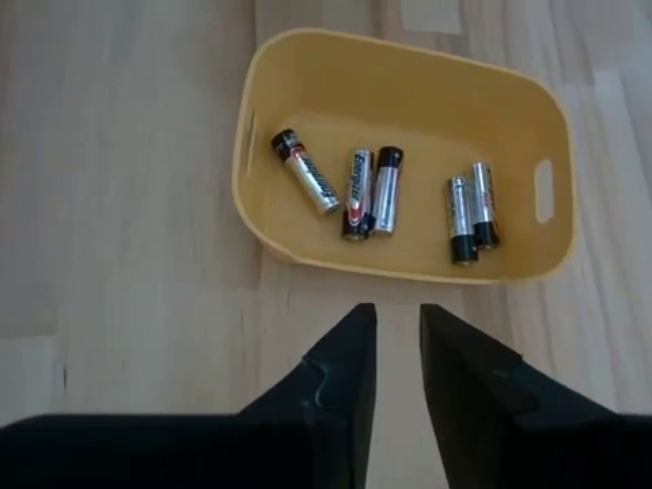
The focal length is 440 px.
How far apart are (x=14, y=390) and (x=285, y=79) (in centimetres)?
18.9

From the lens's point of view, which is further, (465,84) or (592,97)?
(592,97)

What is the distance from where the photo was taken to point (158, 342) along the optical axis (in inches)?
8.41

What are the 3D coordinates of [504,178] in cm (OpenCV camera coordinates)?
(10.4, -3.8, 24.9)

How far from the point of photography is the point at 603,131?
287mm

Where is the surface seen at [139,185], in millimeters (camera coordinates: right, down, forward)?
(-95, -30, 231)

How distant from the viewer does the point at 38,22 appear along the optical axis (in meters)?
0.245

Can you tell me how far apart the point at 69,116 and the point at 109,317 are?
107mm

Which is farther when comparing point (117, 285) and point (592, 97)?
point (592, 97)

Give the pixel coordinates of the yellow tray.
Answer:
[321,260]

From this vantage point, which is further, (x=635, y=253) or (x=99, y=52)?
(x=635, y=253)

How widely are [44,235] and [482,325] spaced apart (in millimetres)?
229

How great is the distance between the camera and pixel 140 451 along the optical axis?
0.118 feet

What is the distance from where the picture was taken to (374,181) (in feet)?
0.798

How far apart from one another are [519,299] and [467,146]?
9.5 centimetres

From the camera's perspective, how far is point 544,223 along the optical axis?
216 millimetres

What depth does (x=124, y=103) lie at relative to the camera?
24.1 cm

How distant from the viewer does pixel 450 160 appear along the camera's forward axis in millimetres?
259
